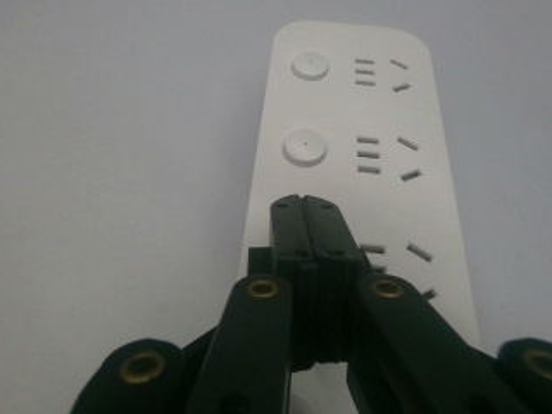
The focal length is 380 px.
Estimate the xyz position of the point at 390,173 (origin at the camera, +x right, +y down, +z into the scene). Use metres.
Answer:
(0.038, -0.011, 0.126)

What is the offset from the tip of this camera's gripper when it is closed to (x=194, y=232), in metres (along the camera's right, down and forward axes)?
(-0.036, 0.003, 0.034)

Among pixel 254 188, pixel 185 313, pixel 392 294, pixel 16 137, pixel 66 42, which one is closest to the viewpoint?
pixel 392 294

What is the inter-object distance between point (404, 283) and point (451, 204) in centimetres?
6.1

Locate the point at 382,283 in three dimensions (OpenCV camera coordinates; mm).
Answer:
(20, 14, 71)

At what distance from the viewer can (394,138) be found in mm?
133

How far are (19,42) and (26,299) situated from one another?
0.149m

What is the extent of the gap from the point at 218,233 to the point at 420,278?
75mm

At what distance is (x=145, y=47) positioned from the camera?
7.87 inches

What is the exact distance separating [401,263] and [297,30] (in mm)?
109

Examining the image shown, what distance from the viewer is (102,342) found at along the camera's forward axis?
123 millimetres

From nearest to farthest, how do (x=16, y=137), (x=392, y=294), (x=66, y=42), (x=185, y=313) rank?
(x=392, y=294) → (x=185, y=313) → (x=16, y=137) → (x=66, y=42)

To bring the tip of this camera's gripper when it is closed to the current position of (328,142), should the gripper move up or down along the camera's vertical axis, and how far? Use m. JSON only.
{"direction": "up", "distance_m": 0.029}

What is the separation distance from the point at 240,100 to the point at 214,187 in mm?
52

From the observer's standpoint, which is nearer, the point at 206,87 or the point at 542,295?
the point at 542,295

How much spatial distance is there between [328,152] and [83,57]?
0.487 ft

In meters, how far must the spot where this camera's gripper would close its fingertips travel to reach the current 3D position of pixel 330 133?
0.041

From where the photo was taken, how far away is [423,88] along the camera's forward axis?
148 millimetres

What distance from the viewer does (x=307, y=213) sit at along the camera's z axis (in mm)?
92

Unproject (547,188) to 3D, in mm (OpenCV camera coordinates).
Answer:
(120, -8, 171)

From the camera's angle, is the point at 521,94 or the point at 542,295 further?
the point at 521,94

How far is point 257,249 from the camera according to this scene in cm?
8.5

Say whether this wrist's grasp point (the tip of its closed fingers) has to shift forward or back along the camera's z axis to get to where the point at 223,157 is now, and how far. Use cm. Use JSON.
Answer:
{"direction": "forward", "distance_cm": 5.3}

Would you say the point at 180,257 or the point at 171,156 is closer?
the point at 180,257

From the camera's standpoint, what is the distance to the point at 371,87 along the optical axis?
14.6 centimetres

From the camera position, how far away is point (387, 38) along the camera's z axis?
16.2 centimetres

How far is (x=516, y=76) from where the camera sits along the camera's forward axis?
0.209 metres
